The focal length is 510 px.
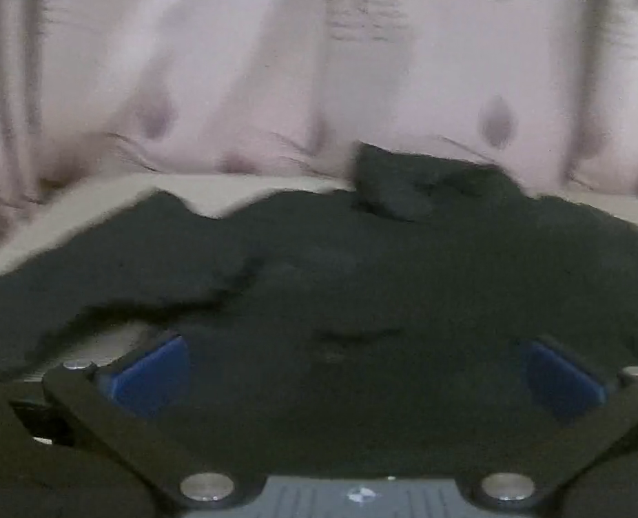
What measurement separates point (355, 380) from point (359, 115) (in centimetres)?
50.3

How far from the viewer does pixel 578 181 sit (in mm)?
812

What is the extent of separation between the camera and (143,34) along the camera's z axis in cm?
70.3

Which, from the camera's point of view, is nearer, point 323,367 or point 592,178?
point 323,367

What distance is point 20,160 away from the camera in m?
0.730

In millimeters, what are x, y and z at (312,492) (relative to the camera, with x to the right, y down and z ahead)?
(-1, 31, 62)

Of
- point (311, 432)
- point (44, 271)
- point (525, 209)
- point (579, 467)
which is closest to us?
point (579, 467)

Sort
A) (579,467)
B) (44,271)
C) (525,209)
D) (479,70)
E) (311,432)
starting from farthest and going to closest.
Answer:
(479,70) > (525,209) > (44,271) > (311,432) > (579,467)

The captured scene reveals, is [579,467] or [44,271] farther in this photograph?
[44,271]

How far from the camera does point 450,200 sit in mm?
672

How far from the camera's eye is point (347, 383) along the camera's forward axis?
1.202ft

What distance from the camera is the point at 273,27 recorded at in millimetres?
717

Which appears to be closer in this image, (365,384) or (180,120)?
(365,384)

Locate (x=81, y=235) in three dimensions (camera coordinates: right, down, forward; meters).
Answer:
(-0.245, -0.020, 0.488)

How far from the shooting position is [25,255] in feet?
1.788

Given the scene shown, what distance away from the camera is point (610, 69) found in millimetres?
697

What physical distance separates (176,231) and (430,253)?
26.0cm

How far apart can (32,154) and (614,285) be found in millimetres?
840

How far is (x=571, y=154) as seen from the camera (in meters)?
0.801

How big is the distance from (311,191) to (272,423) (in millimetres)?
442

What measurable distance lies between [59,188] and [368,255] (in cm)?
57.4

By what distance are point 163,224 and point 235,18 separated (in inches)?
15.30

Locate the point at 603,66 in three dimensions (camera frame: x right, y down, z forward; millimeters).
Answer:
(458, -307, 693)
